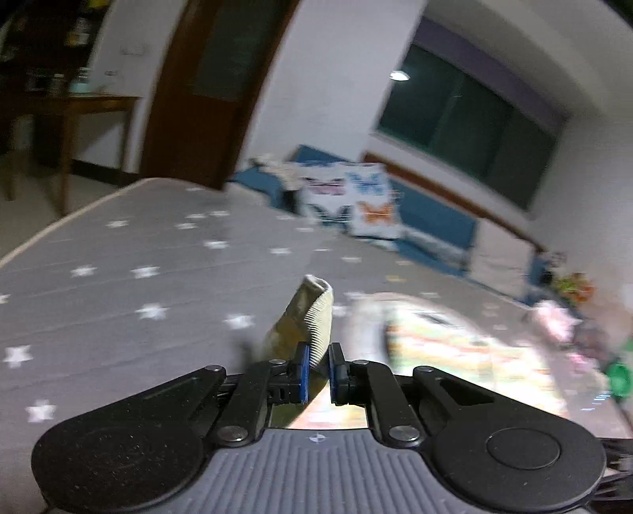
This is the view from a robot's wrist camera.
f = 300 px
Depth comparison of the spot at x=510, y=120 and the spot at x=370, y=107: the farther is the spot at x=510, y=120.
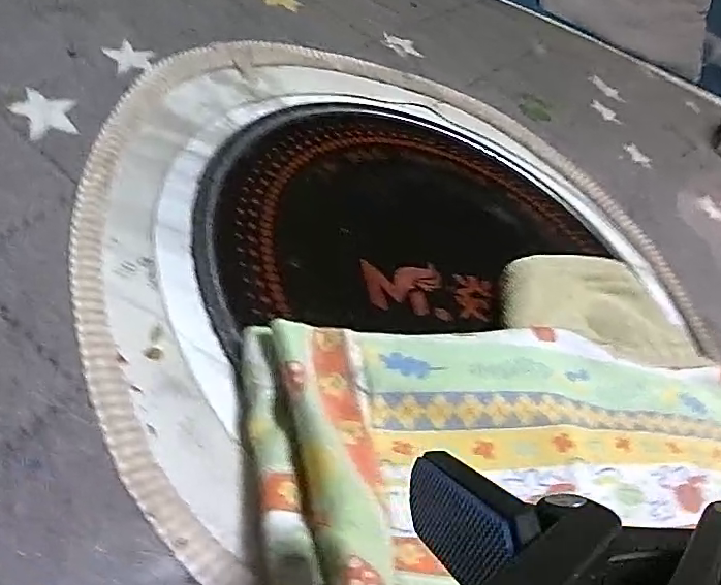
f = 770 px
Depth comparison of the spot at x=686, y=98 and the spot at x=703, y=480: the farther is the spot at x=686, y=98.
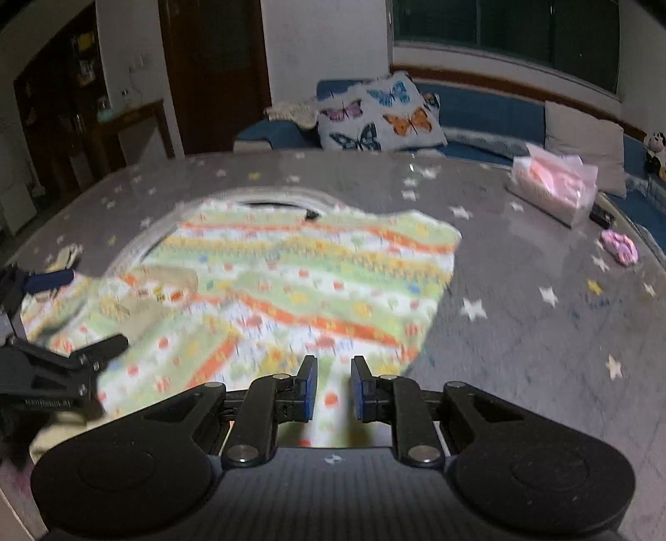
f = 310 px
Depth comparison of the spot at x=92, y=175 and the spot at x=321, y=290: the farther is the spot at x=92, y=175.
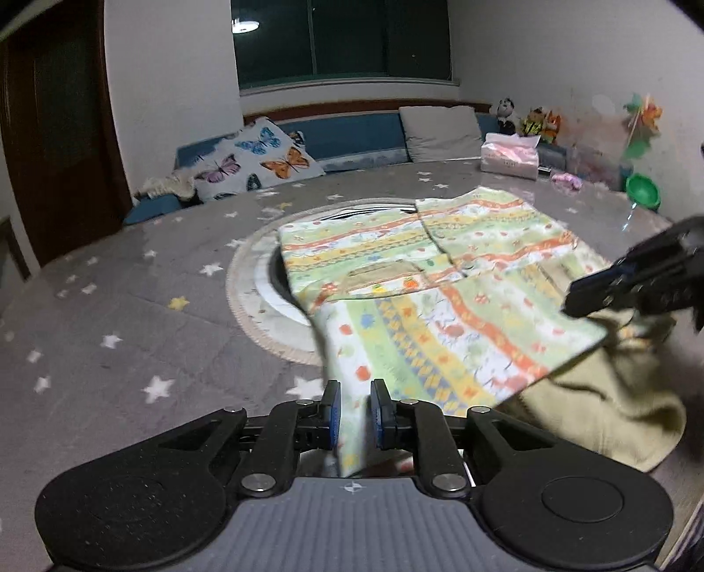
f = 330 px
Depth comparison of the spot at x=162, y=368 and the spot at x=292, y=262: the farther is the spot at x=292, y=262.
